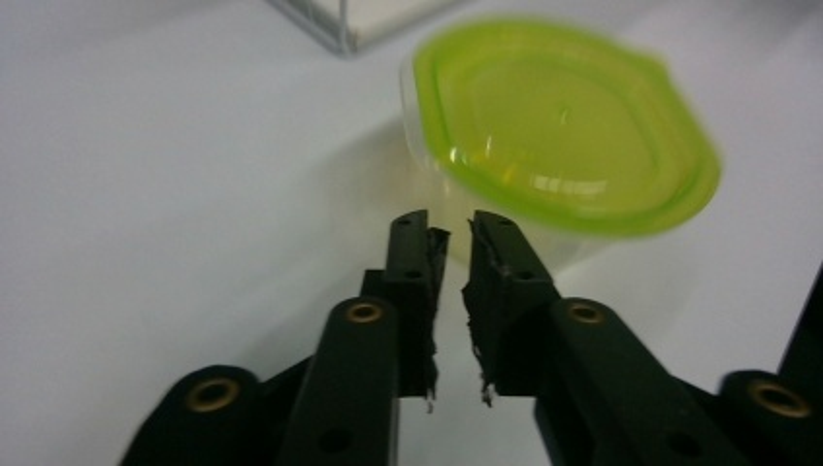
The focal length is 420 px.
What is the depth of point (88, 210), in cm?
16.5
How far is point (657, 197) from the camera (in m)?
0.129
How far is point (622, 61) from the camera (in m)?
0.164
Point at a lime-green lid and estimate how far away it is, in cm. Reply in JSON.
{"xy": [561, 131], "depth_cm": 14.1}
